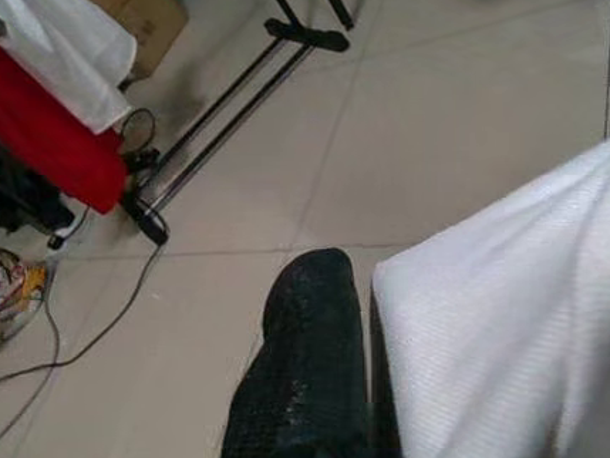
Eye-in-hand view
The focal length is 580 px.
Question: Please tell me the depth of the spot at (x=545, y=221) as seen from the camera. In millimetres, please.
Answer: Approx. 68 millimetres.

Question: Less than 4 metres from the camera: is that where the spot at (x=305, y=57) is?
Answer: Yes.

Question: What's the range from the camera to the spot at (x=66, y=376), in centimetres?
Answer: Approx. 126.0 centimetres.

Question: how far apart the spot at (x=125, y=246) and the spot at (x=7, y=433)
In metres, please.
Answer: Approx. 0.481 metres.

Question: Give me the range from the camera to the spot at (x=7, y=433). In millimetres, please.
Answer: Approx. 1256 millimetres.

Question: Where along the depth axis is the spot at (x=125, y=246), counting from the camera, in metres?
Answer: Approx. 1.445 metres.

